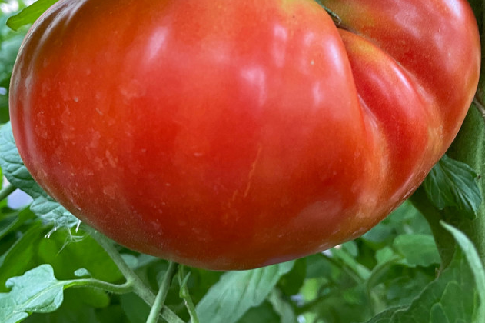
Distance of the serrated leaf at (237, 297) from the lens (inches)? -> 11.9 in
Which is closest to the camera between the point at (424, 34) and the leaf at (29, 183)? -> the point at (424, 34)
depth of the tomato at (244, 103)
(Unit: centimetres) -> 18.2 cm
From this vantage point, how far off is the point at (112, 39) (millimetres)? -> 191 mm
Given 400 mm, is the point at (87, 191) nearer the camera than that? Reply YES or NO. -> YES
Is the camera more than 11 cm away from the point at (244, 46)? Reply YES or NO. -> YES
